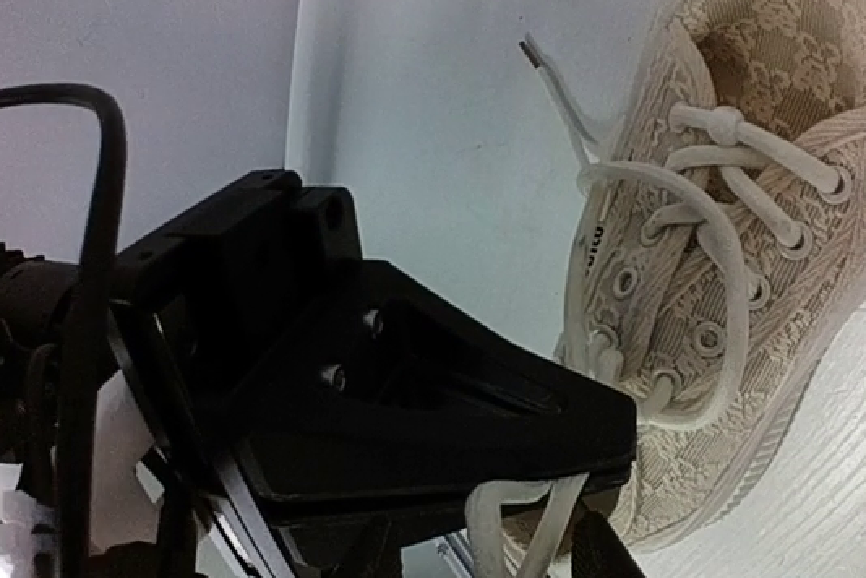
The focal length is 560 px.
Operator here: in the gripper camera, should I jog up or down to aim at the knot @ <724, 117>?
To be aimed dead at the knot @ <724, 117>, I should move in my camera view up.
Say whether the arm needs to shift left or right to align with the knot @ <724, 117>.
Measured against the claw, the knot @ <724, 117> lies right.
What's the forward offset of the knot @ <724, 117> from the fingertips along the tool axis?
The gripper's remaining advance to be level with the knot @ <724, 117> is 2.4 inches.
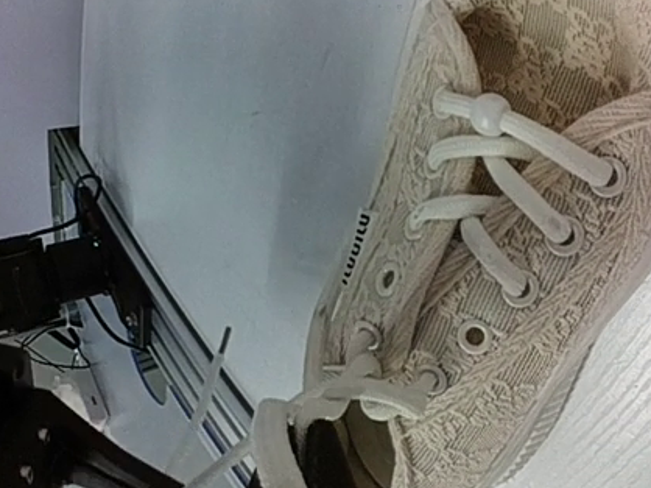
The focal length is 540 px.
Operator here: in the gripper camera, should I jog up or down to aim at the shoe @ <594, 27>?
To be aimed dead at the shoe @ <594, 27>, I should move in my camera view up.
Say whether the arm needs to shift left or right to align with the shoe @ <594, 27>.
Measured against the claw, the shoe @ <594, 27> lies right.
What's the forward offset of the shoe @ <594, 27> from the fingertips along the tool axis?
The gripper's remaining advance to be level with the shoe @ <594, 27> is 2.0 inches.
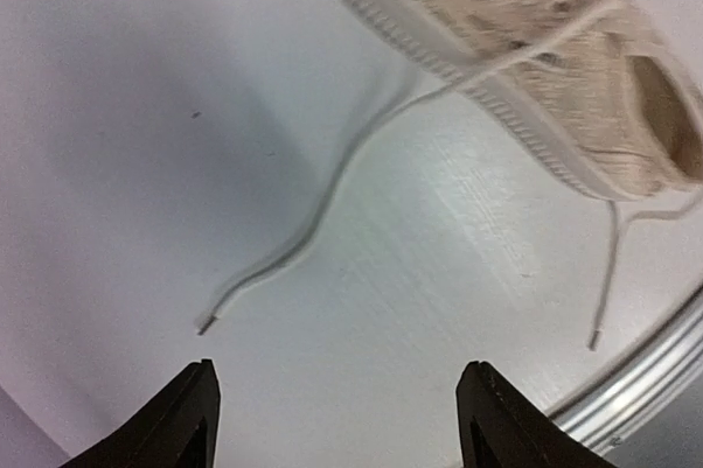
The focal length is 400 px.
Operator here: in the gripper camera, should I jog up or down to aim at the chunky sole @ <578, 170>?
To be aimed dead at the chunky sole @ <578, 170>, I should move in my camera view up.
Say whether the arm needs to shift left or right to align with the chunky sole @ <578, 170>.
Measured against the claw, the chunky sole @ <578, 170> lies right.
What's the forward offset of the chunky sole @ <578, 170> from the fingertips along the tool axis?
The gripper's remaining advance to be level with the chunky sole @ <578, 170> is 4.0 inches.
